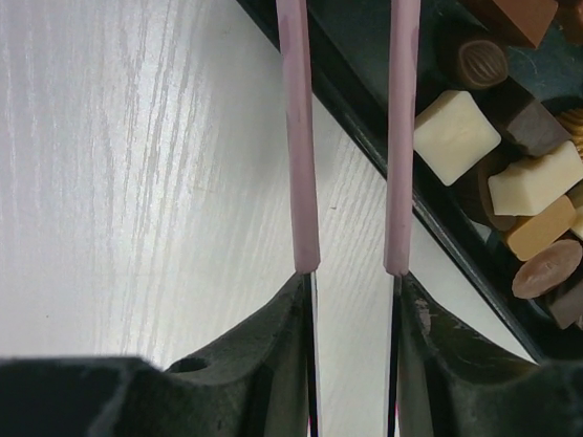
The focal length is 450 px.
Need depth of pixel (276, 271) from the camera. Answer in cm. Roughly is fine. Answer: I'd say 20 cm.
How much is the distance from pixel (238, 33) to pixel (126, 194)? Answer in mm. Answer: It comes to 70 mm.
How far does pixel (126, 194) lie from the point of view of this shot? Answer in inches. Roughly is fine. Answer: About 7 in.
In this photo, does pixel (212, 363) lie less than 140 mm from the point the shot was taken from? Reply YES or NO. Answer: YES.
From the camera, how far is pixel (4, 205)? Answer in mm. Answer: Around 172 mm.
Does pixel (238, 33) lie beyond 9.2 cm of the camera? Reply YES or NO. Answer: YES.
